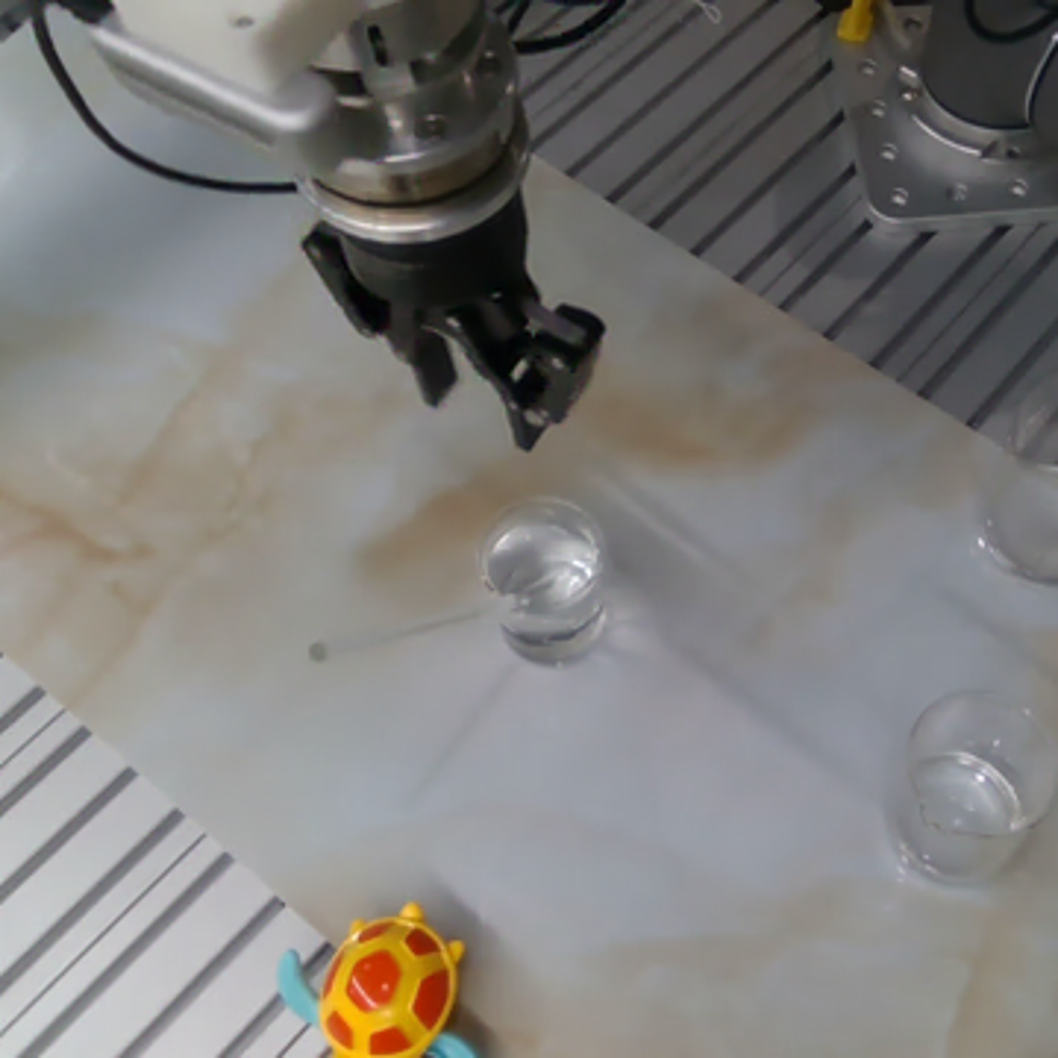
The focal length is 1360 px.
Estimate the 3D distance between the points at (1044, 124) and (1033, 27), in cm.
6.4
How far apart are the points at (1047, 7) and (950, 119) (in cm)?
12.2
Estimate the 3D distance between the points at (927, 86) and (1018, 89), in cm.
10.0
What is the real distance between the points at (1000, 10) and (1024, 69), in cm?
4.1
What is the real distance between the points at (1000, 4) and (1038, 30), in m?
0.031
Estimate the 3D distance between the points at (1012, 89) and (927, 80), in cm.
9.4
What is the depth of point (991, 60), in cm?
93.4
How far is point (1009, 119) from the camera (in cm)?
98.3
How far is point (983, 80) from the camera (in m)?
0.955
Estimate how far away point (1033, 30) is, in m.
0.905
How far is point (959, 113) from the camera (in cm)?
99.3
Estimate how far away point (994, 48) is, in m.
0.927
